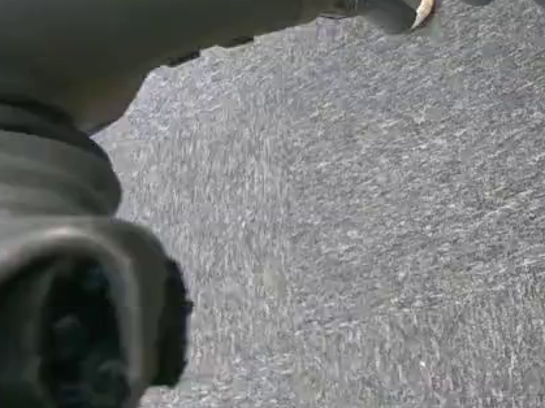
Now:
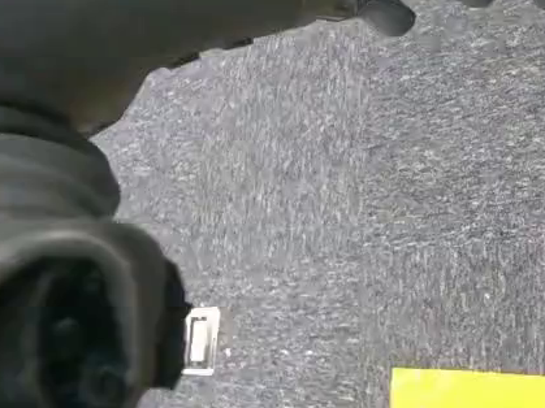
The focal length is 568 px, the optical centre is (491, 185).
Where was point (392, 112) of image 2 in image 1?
[312, 199]
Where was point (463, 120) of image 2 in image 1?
[381, 197]
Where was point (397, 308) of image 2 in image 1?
[335, 393]
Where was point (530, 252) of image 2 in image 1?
[458, 314]
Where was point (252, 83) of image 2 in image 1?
[168, 189]
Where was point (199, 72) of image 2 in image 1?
hidden
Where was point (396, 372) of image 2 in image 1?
out of view
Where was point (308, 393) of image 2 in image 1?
out of view
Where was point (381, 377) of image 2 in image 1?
out of view
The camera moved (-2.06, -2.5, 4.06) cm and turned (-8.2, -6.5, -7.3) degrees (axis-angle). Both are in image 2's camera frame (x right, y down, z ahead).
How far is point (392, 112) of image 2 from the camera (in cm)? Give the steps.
Match in image 1: (312, 199)
Lens distortion: small
Without the rotation = (312, 199) rotated by (8.2, 6.5, 7.3) degrees = (384, 100)
Shift in y = 100 - 112 = -12 px
Pixels from centre = 100 - 185 = -85 px
Depth = (focal length * move down - pixels from centre * move ahead) / shift = (568 * (-2.5) - (-85) * 4.06) / (-12) = (-1420 - (-345.1)) / (-12) = -1074.9 / (-12) = 89.6 cm
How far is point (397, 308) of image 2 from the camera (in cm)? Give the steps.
Match in image 1: (335, 393)
Lens distortion: small
Without the rotation = (335, 393) rotated by (8.2, 6.5, 7.3) degrees = (389, 285)
Shift in y = 285 - 308 = -23 px
Pixels from centre = 285 - 185 = 100 px
Depth = (focal length * move down - pixels from centre * move ahead) / shift = (568 * (-2.5) - 100 * 4.06) / (-23) = (-1420 - 406) / (-23) = -1826 / (-23) = 79.4 cm
